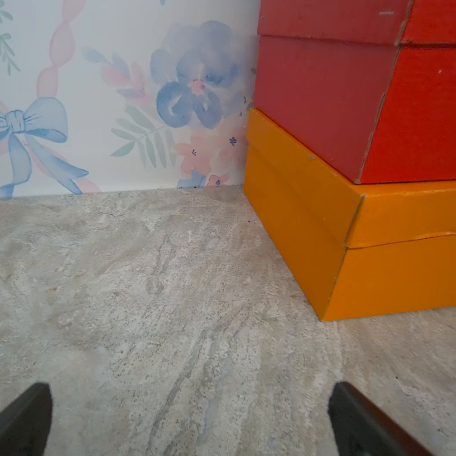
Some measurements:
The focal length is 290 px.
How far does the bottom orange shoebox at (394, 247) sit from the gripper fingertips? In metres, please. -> 0.195
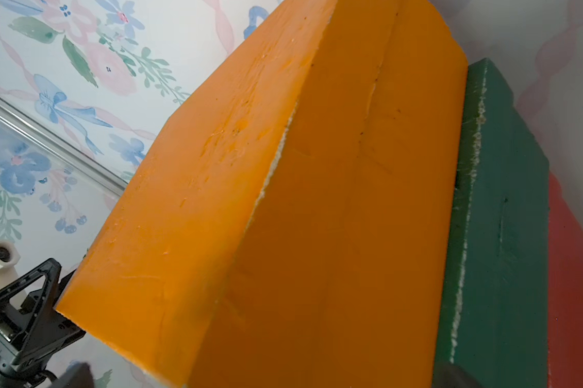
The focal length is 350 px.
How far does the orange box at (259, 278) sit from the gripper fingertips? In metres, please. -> 0.028
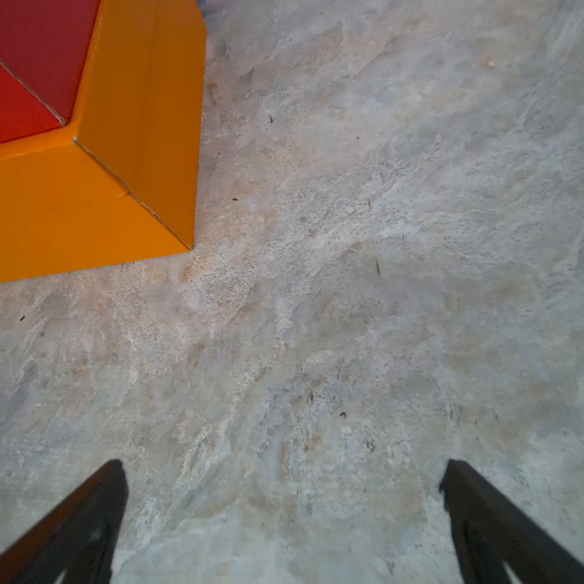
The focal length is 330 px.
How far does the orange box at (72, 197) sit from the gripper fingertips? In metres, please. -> 0.189
